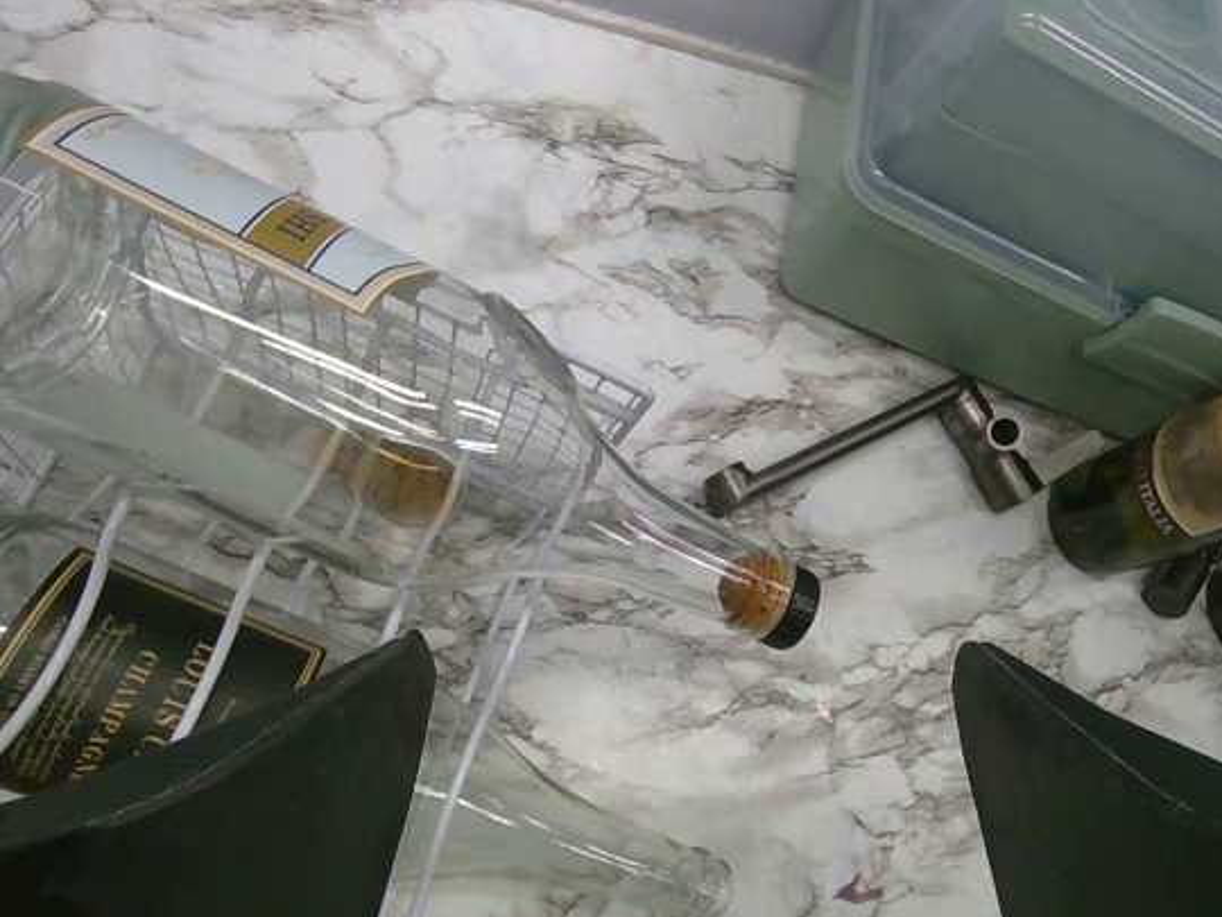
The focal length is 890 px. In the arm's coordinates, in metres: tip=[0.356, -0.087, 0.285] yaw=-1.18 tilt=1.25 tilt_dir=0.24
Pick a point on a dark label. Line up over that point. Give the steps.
Dark label: pixel (123, 691)
Spot straight below the gripper: (478, 779)
Offset right in the image ~ -0.115 m
Offset up in the image ~ 0.016 m
Image right, in the arm's axes = (cos(yaw), sin(yaw)) = (cos(-1.18), sin(-1.18)) = (0.381, -0.925)
Image up, in the arm's axes = (-sin(yaw), cos(yaw)) = (0.925, 0.381)
Move = offset right * image right + offset up * image up = -0.115 * (0.381, -0.925) + 0.016 * (0.925, 0.381) = (-0.029, 0.112) m
Goal = tip + move = (0.356, -0.087) + (-0.029, 0.112) = (0.327, 0.025) m
Length of the move = sqrt((-0.029)**2 + 0.112**2) = 0.116 m
Lined up to begin with (within 0.02 m)? 0.116 >= 0.02, so no
